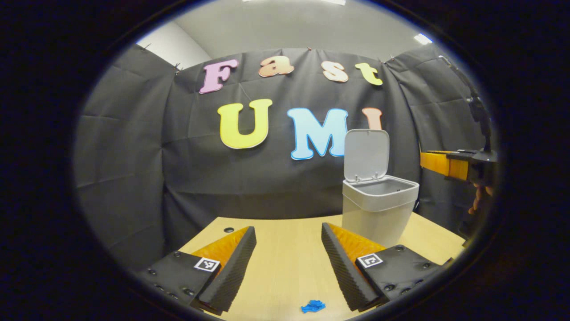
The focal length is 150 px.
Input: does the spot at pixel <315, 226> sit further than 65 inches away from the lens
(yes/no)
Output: no
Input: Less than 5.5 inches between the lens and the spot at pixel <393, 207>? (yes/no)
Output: no
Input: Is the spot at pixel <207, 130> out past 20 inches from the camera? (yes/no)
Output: yes
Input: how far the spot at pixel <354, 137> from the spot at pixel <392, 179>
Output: approximately 9.9 inches
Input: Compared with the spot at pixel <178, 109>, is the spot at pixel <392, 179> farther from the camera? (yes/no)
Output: no
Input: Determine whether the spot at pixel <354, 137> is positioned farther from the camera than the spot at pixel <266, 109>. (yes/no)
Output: no
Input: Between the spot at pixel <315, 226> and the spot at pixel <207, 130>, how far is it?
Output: approximately 36.7 inches
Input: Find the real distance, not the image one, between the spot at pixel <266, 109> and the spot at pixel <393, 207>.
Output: approximately 32.7 inches
